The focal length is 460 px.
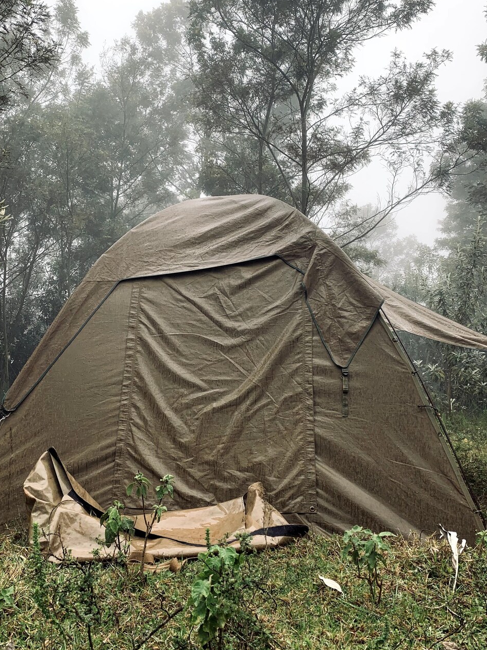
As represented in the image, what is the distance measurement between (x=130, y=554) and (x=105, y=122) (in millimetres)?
16172

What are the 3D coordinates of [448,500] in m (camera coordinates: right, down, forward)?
(1.31, 1.12, 3.04)

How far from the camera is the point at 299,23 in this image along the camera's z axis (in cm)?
897

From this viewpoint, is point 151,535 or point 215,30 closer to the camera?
point 151,535

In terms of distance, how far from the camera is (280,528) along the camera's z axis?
9.01ft

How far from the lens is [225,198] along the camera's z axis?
3.88 meters

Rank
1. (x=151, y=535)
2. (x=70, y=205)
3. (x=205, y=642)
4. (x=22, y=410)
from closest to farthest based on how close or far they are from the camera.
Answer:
1. (x=205, y=642)
2. (x=151, y=535)
3. (x=22, y=410)
4. (x=70, y=205)

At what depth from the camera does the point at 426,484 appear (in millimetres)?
3093

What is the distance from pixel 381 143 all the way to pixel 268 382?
865 cm

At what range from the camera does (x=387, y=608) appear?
1.92 metres

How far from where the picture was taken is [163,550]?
2577mm

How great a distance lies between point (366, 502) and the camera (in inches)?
121

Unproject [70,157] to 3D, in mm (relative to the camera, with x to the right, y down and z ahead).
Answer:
(-4944, -4788, 13033)

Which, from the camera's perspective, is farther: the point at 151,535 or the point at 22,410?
the point at 22,410

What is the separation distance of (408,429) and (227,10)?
9753 mm

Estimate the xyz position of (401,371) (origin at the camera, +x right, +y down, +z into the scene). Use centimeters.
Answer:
(110, 32, 327)

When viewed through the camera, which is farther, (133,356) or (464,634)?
(133,356)

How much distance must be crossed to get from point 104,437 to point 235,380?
974 millimetres

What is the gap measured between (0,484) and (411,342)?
1405 centimetres

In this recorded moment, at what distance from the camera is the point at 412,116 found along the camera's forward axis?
10.0 m

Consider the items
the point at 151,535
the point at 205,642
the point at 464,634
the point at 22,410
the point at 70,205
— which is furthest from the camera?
the point at 70,205

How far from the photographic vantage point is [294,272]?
3518 mm

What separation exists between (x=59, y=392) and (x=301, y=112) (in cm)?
753
